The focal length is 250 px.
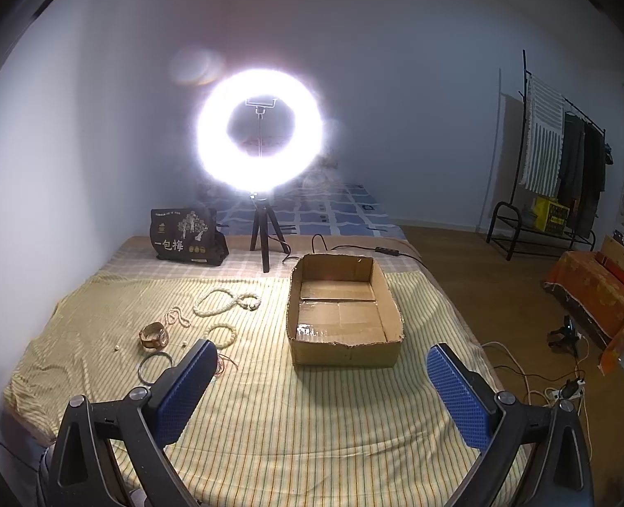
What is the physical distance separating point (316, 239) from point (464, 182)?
1699mm

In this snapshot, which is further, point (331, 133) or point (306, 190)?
point (331, 133)

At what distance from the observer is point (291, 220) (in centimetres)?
100.6

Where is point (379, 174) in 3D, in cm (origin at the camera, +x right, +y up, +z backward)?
(50.7, 60.3, -181.5)

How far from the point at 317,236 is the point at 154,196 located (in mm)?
715

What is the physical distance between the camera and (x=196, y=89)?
3.552 ft

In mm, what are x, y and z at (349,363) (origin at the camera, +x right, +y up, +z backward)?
(55, -163, -348)

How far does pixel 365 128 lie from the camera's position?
1649mm

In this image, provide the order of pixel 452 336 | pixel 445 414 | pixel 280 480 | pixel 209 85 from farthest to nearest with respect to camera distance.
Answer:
1. pixel 209 85
2. pixel 452 336
3. pixel 445 414
4. pixel 280 480

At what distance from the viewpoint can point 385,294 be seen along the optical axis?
457 millimetres

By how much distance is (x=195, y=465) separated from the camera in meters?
0.201

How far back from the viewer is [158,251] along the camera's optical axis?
2.115 ft

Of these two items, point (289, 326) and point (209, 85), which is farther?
point (209, 85)

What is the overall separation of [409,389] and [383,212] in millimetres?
988

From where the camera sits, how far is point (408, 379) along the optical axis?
33.1cm

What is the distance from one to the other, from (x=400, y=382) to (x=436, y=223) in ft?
6.404

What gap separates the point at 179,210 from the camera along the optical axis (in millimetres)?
617

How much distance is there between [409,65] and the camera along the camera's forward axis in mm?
1391

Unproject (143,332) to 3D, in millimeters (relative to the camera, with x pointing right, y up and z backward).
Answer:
(-315, -141, -378)

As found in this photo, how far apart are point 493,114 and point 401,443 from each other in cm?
236.8

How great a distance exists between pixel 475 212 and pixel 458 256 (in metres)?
0.719

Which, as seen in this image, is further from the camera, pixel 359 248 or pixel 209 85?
pixel 209 85

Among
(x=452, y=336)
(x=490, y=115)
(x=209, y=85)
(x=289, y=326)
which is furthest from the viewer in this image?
(x=490, y=115)
